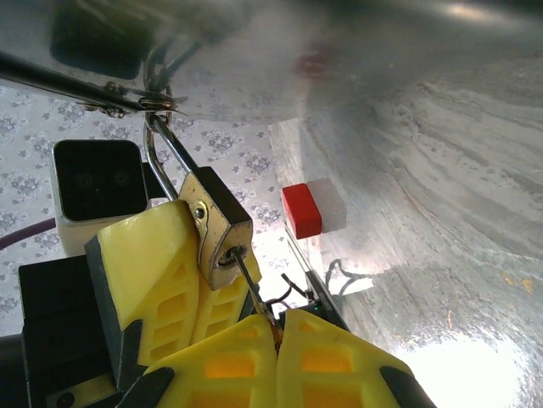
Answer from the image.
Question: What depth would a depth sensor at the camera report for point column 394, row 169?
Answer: 172 mm.

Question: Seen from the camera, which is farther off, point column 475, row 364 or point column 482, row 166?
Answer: Point column 475, row 364.

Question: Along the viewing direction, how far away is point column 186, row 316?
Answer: 114 mm.

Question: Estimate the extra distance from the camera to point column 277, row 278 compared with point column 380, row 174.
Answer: 557 mm.

